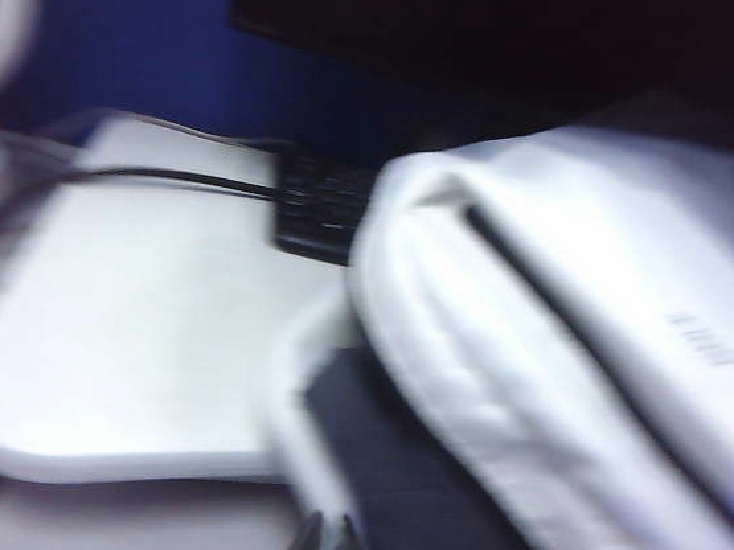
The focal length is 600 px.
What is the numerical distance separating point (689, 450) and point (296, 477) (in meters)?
0.17

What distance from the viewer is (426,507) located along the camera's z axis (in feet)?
0.79

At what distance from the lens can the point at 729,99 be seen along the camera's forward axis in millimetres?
590

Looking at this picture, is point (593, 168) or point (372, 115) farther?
point (372, 115)

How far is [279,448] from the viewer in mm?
292

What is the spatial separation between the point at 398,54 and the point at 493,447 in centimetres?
39.5

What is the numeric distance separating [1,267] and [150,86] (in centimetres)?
27.1

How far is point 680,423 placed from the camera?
21.6 centimetres

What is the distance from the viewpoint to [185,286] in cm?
39.9

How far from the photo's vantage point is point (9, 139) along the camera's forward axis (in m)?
0.62

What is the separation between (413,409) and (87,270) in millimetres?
239

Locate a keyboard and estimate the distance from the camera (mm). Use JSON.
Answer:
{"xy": [320, 202], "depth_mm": 544}

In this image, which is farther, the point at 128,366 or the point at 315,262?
the point at 315,262

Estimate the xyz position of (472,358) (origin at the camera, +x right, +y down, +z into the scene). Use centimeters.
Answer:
(4.2, 3.3, 23.6)

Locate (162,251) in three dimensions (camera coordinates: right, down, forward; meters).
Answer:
(-0.143, -0.016, 0.427)

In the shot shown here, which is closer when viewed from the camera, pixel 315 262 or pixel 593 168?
pixel 593 168

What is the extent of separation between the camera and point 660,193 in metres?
0.33

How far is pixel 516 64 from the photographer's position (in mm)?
547
